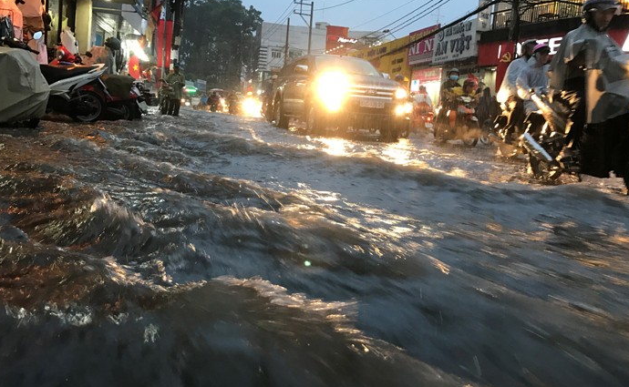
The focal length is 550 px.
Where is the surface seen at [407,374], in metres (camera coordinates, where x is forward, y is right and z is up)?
(1.26, 0.22, -0.42)

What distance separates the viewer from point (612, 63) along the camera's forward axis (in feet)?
14.7

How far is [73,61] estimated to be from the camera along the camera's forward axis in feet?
34.6

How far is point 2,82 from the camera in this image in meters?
6.51

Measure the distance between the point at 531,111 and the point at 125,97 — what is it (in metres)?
7.51

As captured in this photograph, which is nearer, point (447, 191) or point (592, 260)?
point (592, 260)

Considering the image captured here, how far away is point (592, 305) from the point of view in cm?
187

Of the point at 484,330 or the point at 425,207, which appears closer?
the point at 484,330

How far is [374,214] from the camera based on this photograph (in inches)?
130

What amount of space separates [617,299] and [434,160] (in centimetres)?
520

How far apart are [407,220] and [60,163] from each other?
8.66 ft

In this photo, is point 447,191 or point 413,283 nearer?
point 413,283

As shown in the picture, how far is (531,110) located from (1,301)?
599 centimetres

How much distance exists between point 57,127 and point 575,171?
6675mm

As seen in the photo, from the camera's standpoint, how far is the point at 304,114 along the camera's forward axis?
12376 millimetres

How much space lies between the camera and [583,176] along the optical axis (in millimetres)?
6240

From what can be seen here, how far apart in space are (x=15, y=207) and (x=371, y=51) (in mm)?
40448

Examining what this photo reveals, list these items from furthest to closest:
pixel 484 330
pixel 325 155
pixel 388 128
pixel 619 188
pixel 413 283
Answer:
pixel 388 128 > pixel 325 155 > pixel 619 188 > pixel 413 283 > pixel 484 330

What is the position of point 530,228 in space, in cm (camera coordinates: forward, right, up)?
(326, 129, -21)

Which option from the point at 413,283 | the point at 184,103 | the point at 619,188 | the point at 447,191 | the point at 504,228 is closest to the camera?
the point at 413,283

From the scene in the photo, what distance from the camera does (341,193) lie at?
402 centimetres

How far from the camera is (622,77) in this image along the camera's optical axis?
4418 millimetres

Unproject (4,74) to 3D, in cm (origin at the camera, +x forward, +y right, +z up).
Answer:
(651, -365, 141)
